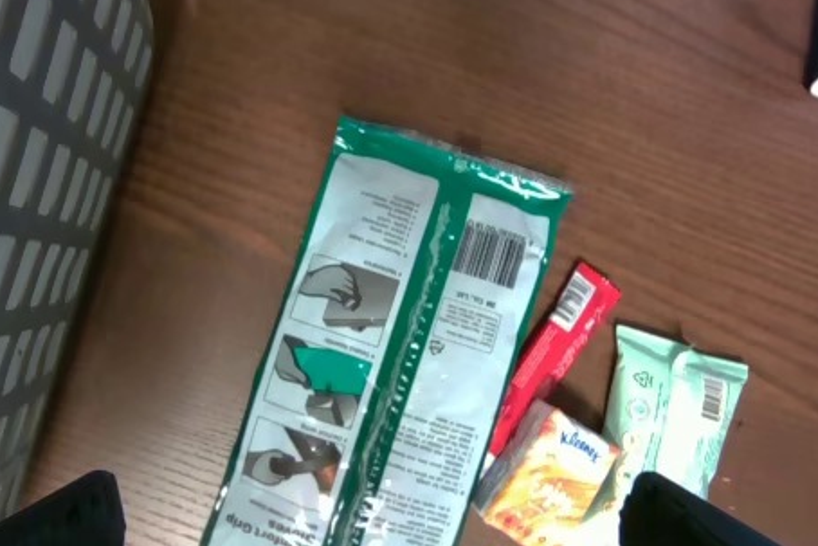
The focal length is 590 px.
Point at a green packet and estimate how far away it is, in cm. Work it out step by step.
Location: (332, 536)
Edges: (262, 363), (488, 436)
Apparent span = √((488 − 262)² + (436 − 363)²) = 237 px
Physical span ≈ 13.1 cm
Depth = focal length × physical span ÷ apparent span = 590 × 13.1 ÷ 237 = 32.6 cm
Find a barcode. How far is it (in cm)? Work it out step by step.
Location: (492, 251)
Edges: (462, 245), (519, 263)
Apparent span = √((519 − 462)² + (263 − 245)²) = 60 px
Physical span ≈ 3.3 cm
Depth = focal length × physical span ÷ apparent span = 590 × 3.3 ÷ 60 = 32.5 cm
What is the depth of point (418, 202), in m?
0.328
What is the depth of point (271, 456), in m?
0.320
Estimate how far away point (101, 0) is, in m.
0.210
